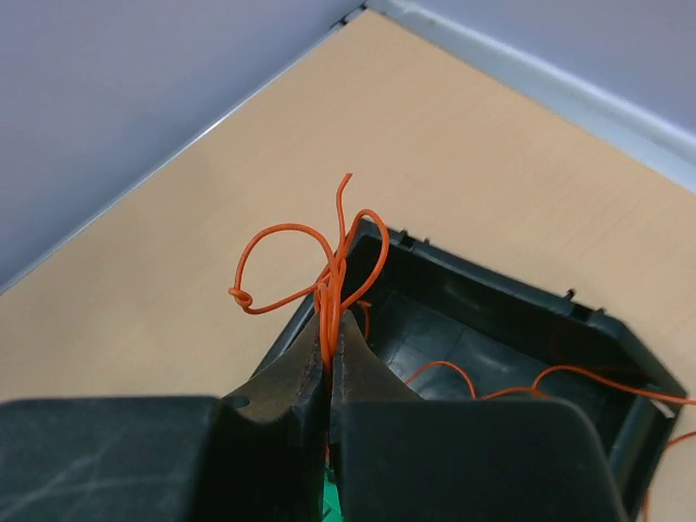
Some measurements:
### Pick the farther one: the black bin @ (x=609, y=359) or point (x=539, y=273).
point (x=539, y=273)

### Which of point (x=371, y=268) and point (x=399, y=299) is at the front, depth-wise?
point (x=371, y=268)

### distance camera point (x=670, y=22)
Give it in metres.
0.264

### Along the viewing direction, how far away is point (x=481, y=204) (metres)?
0.312

### What depth does the camera see point (x=482, y=212) at (metres)?
0.309

